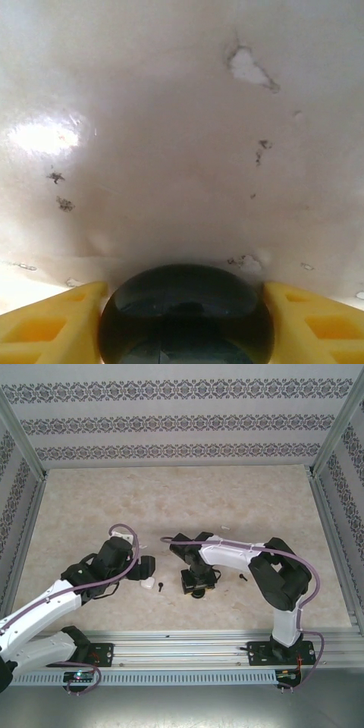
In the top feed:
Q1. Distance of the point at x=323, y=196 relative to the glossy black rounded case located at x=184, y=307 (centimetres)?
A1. 4 centimetres

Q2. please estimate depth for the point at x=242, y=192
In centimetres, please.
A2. 7 centimetres

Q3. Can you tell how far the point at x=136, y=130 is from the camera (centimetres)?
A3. 7 centimetres

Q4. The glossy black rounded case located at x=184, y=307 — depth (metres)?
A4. 0.07 metres

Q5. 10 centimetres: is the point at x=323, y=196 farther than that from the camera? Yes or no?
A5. No

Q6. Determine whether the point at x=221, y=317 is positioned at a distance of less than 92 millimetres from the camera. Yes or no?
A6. Yes

